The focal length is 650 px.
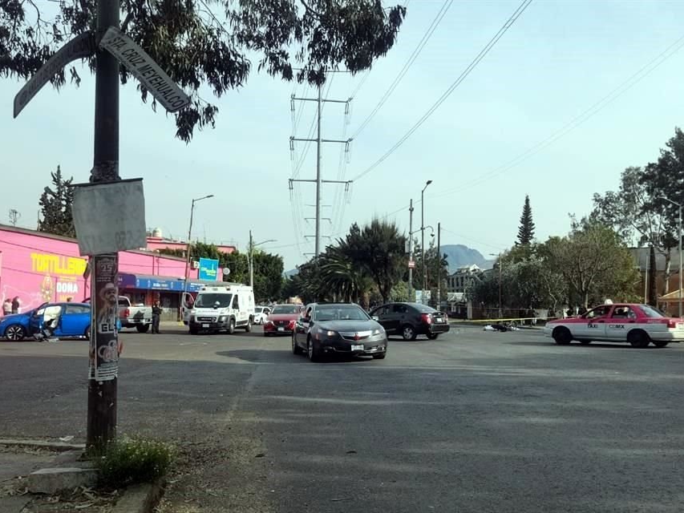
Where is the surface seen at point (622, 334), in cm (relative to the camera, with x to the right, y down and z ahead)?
(926, 258, 2135)

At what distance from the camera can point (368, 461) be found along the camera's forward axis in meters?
6.23

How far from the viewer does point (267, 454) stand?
663 centimetres

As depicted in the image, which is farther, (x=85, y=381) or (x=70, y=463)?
(x=85, y=381)

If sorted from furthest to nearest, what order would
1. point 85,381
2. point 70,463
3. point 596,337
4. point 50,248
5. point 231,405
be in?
point 50,248, point 596,337, point 85,381, point 231,405, point 70,463

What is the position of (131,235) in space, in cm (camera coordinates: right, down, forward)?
(-167, -17, 524)

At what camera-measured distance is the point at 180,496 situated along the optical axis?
5314 millimetres

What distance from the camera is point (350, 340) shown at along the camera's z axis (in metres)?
15.3

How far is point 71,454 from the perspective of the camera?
18.5 ft

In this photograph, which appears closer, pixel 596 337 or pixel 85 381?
pixel 85 381

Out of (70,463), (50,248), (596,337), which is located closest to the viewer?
(70,463)

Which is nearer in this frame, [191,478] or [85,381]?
[191,478]

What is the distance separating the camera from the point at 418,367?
14120mm

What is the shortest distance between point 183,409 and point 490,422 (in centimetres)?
421

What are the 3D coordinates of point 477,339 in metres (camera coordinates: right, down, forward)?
(5.22, 3.20, 25.05)

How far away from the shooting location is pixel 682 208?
170ft

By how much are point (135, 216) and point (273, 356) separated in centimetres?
1311

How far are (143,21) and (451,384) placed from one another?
24.4 feet

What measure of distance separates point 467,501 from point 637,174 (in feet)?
205

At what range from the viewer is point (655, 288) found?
5494cm

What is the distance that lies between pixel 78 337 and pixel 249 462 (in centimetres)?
2193

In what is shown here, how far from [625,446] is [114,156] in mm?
5662

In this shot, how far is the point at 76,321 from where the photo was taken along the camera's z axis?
25.2 metres
